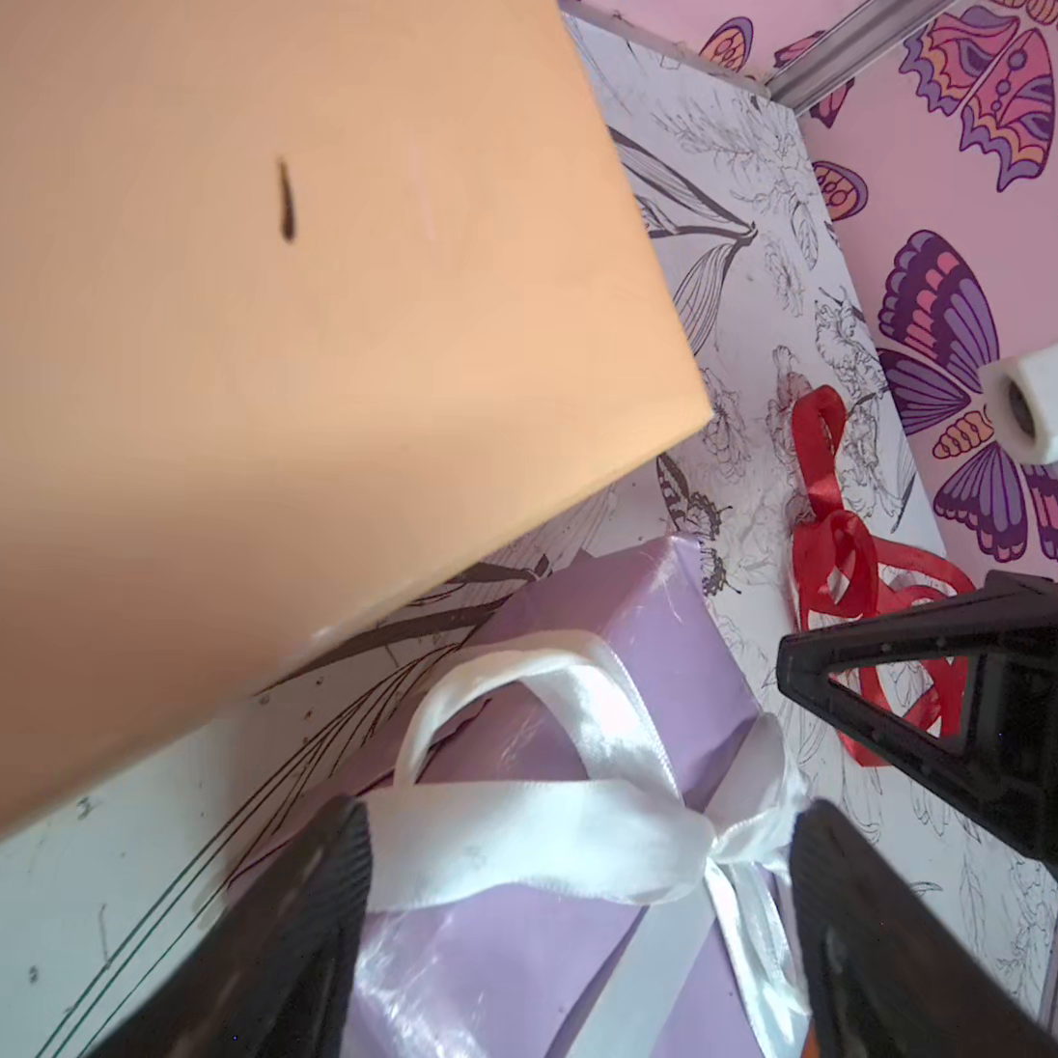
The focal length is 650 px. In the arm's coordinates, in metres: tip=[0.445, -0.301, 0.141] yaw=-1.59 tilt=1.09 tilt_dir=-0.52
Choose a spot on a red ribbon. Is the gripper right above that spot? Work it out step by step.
Red ribbon: at (832, 544)
Going straight down, the gripper lands at: (277, 810)
Offset right in the image: about 0.296 m
Offset up in the image: about 0.129 m
Image right, in the arm's axes = (cos(yaw), sin(yaw)) = (cos(-1.59), sin(-1.59)) = (-0.019, -1.000)
Image up, in the arm's axes = (-sin(yaw), cos(yaw)) = (1.000, -0.019)
Move = offset right * image right + offset up * image up = 0.296 * (-0.019, -1.000) + 0.129 * (1.000, -0.019) = (0.123, -0.298) m
Goal = tip + move = (0.445, -0.301) + (0.123, -0.298) = (0.568, -0.599) m
Distance to move = sqrt(0.123^2 + (-0.298)^2) = 0.322 m
Lined up (within 0.02 m)? 0.322 >= 0.02, so no
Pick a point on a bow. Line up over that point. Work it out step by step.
Bow: at (607, 838)
Going straight down, the gripper lands at: (277, 810)
Offset right in the image: about 0.036 m
Offset up in the image: about -0.003 m
Image right, in the arm's axes = (cos(yaw), sin(yaw)) = (cos(-1.59), sin(-1.59)) = (-0.019, -1.000)
Image up, in the arm's axes = (-sin(yaw), cos(yaw)) = (1.000, -0.019)
Move = offset right * image right + offset up * image up = 0.036 * (-0.019, -1.000) + (-0.003) * (1.000, -0.019) = (-0.004, -0.036) m
Goal = tip + move = (0.445, -0.301) + (-0.004, -0.036) = (0.441, -0.337) m
Distance to move = sqrt((-0.004)^2 + (-0.036)^2) = 0.036 m
Lined up before moving (within 0.02 m)? 0.036 >= 0.02, so no
